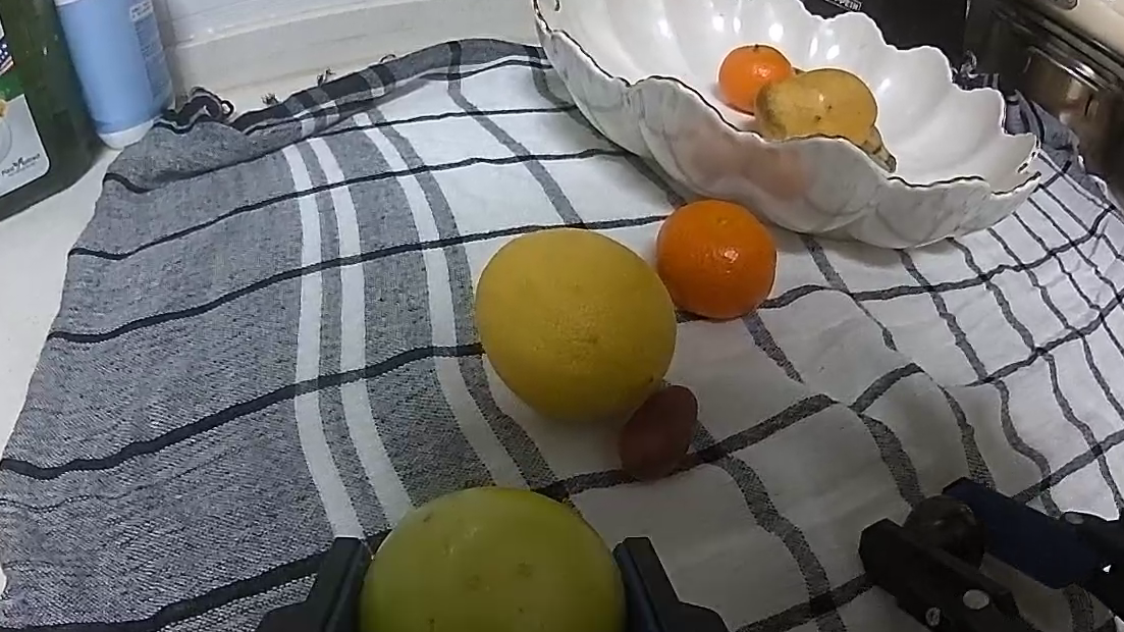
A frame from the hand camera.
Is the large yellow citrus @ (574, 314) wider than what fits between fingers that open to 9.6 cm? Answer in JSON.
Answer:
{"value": false}
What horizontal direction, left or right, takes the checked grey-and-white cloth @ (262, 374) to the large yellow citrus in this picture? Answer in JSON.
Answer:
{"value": "right"}
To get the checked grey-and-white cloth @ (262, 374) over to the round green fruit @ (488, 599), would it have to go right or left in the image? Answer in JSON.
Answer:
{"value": "right"}
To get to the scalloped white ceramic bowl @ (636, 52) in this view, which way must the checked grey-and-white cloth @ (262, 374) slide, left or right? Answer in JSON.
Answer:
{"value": "right"}
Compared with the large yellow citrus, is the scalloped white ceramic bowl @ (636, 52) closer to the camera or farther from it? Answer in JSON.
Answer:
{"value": "farther"}
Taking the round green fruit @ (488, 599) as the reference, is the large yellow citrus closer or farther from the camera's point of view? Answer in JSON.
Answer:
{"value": "farther"}
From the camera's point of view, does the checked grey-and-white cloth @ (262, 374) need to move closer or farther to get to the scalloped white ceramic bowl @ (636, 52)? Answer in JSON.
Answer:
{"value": "farther"}
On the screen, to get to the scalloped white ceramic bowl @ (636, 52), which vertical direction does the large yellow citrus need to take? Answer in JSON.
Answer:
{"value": "up"}
